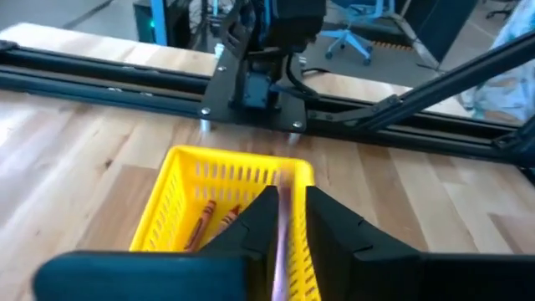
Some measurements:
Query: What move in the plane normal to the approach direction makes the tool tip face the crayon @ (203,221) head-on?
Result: Pointing the fingers straight at the crayon @ (203,221) calls for a shift of 65mm to the left and 76mm down.
